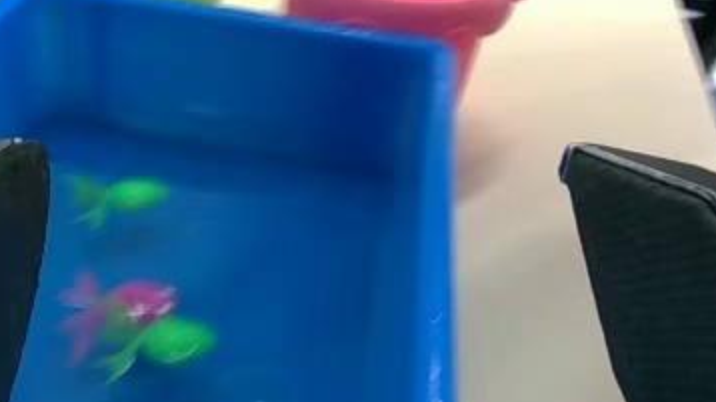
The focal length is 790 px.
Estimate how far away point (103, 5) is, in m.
0.33
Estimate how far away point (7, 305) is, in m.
0.08
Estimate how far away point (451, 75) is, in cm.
30.0
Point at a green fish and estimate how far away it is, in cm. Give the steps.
Position in the image: (131, 197)
Edges: (76, 202), (154, 204)
Size in pixels = √((154 - 76)² + (204 - 202)²) = 78 px
Actual size ≈ 3.1 cm
Distance from the camera = focal length · actual size / size in pixels = 790 · 3.1 / 78 = 31.4 cm
